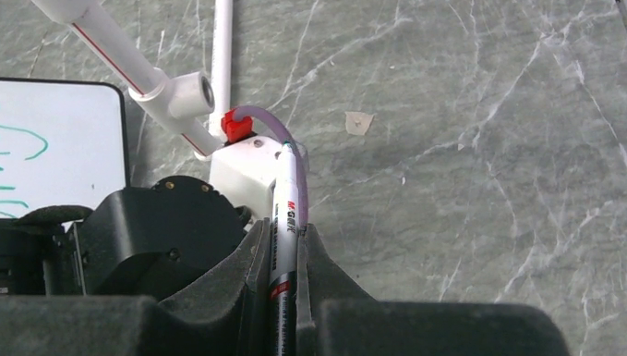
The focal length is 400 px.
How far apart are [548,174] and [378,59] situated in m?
0.24

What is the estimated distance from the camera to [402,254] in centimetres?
41.3

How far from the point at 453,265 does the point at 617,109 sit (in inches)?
9.76

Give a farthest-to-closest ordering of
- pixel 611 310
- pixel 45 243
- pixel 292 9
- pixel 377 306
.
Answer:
1. pixel 292 9
2. pixel 611 310
3. pixel 45 243
4. pixel 377 306

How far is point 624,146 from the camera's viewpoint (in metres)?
0.42

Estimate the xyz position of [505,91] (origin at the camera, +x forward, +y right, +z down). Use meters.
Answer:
(0.466, 0.220, -0.100)

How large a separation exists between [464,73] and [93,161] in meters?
0.45

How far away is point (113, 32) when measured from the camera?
267mm

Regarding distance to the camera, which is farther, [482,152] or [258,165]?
[482,152]

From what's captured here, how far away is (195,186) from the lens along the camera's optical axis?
213mm

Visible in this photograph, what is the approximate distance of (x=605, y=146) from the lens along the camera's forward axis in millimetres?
421

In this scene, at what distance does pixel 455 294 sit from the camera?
0.39 metres

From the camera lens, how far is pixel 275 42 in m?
0.56

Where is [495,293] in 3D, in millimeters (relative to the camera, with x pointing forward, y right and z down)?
(384, 173, 110)

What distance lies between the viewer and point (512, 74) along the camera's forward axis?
473 millimetres

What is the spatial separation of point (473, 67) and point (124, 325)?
1.696 feet

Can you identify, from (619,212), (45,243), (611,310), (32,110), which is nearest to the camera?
(45,243)

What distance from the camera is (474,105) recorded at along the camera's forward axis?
46.5 cm

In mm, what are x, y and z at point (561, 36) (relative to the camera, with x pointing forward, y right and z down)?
(481, 294, -168)

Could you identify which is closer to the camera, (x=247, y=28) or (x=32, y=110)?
(x=32, y=110)

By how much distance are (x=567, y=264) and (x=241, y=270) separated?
39.0cm

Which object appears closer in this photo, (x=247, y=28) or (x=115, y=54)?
(x=115, y=54)

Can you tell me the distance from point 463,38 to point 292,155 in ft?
1.36
